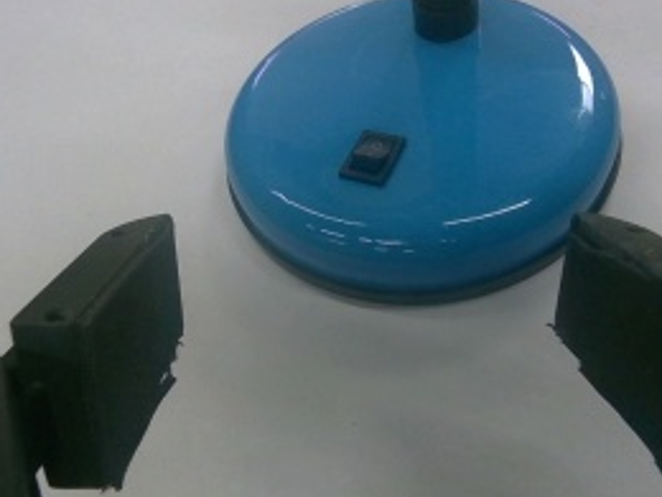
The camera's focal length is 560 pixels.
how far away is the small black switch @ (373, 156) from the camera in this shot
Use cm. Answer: I'd say 17.7 centimeters.
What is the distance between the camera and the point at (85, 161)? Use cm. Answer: About 24.4 centimeters from the camera.
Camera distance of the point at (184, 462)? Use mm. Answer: It's about 158 millimeters away.
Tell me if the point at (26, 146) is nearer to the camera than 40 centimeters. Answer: Yes
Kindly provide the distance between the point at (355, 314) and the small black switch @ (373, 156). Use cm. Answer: It comes to 5.1 centimeters.
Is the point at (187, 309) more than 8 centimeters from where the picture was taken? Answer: Yes
